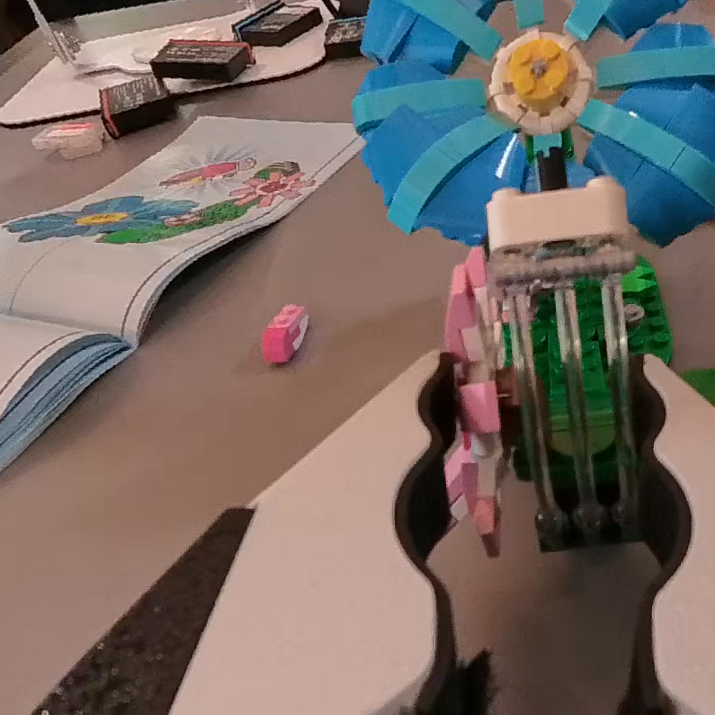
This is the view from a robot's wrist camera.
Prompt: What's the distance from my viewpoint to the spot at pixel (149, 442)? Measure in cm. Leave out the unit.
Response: 26.1

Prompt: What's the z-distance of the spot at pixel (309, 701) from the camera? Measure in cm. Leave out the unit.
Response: 7.0

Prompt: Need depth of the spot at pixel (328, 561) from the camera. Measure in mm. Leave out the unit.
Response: 87

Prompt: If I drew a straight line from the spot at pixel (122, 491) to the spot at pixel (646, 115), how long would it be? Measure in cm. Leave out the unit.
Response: 19.1

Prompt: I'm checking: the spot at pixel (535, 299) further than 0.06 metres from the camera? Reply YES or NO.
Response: YES

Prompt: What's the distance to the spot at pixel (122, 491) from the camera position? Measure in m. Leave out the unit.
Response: 0.246

